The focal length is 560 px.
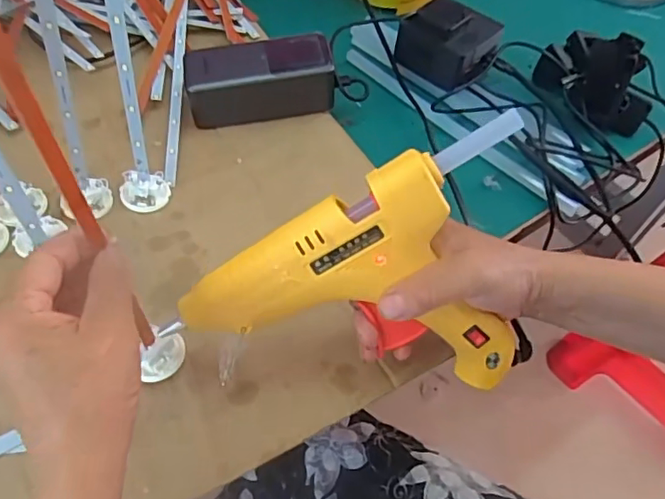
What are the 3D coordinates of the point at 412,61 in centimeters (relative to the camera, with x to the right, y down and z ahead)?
(7.8, -18.5, 55.8)

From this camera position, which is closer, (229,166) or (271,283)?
(271,283)

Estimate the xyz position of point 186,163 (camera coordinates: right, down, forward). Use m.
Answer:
(-0.128, -0.075, 0.481)

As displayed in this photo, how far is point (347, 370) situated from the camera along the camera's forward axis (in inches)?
15.04

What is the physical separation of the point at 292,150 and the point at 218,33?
6.79 inches

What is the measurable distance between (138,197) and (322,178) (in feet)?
0.517

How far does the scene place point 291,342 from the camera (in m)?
0.387

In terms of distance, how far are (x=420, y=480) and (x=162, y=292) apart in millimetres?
313

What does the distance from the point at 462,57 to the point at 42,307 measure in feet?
1.414

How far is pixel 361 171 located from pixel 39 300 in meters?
0.320

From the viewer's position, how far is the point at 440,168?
308 mm

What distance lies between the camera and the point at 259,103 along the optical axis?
0.498 metres

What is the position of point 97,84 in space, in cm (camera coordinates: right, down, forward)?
(-21.9, -15.4, 50.8)

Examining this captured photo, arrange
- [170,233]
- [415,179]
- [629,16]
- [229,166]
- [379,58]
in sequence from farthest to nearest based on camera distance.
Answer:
[629,16]
[379,58]
[229,166]
[170,233]
[415,179]

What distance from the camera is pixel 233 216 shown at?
45.3 cm

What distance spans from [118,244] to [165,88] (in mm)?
185

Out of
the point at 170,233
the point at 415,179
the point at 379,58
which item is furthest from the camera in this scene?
the point at 379,58

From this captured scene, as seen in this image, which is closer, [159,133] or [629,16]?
[159,133]

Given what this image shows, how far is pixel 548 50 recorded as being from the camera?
569 millimetres

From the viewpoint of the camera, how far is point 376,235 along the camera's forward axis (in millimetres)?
309

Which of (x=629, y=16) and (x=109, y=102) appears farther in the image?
(x=629, y=16)

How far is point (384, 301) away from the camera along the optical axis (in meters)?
0.317

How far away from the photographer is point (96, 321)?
0.246m
